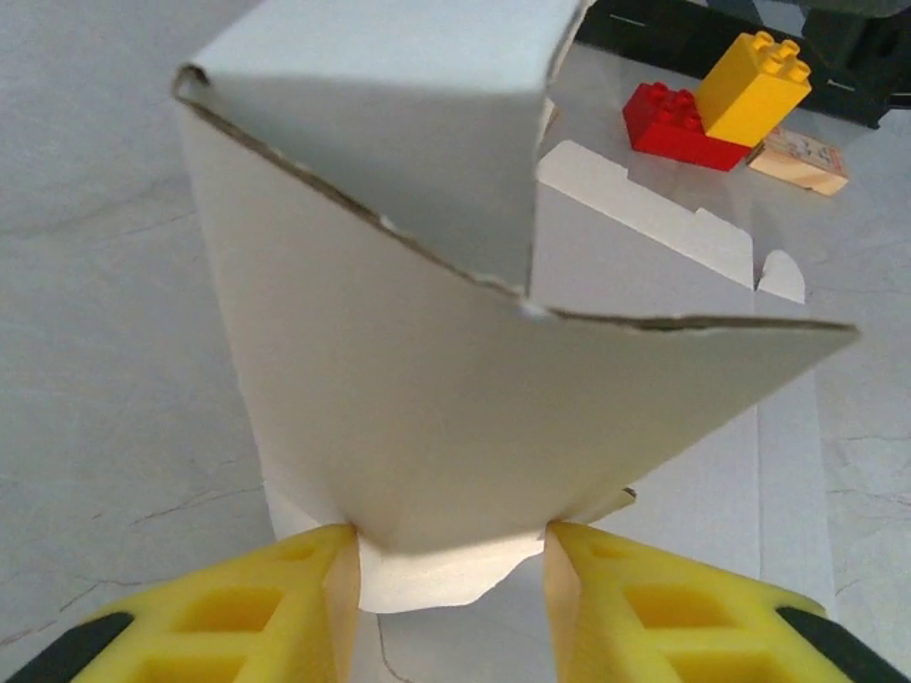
Prompt: Which way across the photo must the pale block located at (797, 158) be dragged so that it reaches the box located at (427, 386)? Answer right or left.
Response: left

Prompt: Which vertical direction in the frame gets the box located at (427, 386) over to the pale block located at (797, 158)?
Response: up

Prompt: Does the box located at (427, 386) have to move farther from or closer to the camera to get to the pale block located at (797, 158)?
Response: farther

